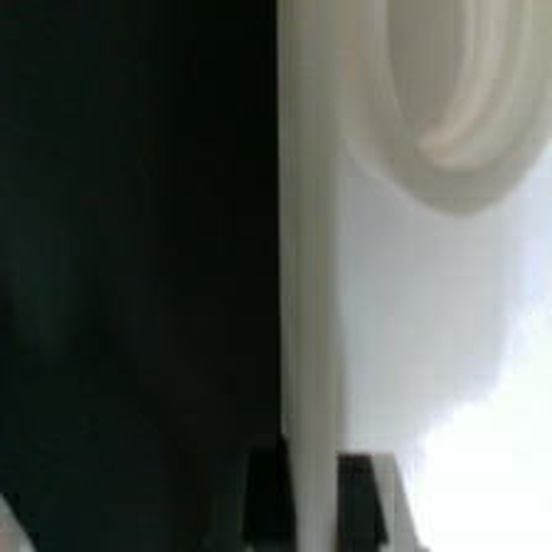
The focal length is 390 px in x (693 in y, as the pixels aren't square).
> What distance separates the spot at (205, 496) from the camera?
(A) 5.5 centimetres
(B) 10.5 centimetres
(B)
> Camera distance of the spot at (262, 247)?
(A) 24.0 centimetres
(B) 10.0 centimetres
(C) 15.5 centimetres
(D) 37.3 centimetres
(B)
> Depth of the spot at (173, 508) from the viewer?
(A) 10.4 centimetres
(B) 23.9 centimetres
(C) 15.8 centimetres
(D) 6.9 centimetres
(A)
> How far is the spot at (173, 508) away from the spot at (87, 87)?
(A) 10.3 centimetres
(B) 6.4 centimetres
(B)
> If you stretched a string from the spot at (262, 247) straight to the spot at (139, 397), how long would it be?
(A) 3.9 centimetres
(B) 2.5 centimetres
(A)
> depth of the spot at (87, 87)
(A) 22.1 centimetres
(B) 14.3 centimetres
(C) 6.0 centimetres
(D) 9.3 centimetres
(D)
